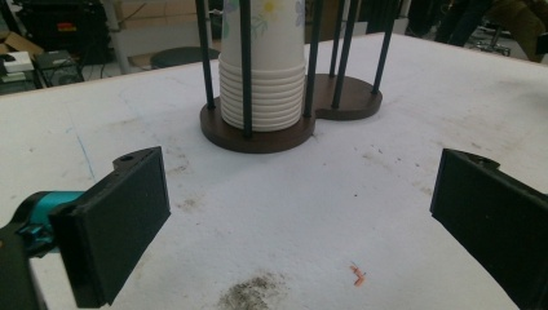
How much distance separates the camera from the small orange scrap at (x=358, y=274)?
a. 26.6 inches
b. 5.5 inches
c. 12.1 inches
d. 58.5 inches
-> b
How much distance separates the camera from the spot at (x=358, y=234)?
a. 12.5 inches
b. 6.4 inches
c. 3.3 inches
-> b
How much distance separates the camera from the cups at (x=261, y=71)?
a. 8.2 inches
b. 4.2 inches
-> a
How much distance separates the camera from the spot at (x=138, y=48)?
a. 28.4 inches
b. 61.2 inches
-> b
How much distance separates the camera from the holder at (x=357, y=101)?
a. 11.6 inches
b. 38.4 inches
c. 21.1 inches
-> a
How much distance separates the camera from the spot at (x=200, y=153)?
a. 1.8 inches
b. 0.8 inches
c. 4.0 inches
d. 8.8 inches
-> d
